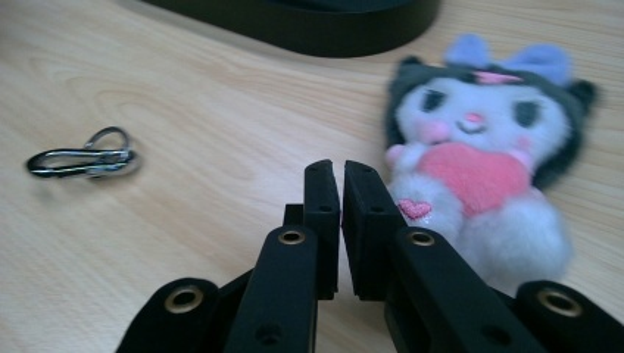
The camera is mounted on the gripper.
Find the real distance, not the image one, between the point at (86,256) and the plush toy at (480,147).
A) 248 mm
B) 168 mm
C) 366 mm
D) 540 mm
B) 168 mm
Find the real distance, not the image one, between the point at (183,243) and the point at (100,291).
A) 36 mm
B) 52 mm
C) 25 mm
A) 36 mm
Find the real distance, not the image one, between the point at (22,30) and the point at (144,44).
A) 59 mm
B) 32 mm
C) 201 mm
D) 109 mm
D) 109 mm
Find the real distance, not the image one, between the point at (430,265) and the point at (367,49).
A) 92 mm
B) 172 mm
B) 172 mm
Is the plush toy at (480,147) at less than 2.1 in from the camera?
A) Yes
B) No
B) No
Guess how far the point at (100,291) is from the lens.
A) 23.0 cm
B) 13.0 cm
B) 13.0 cm
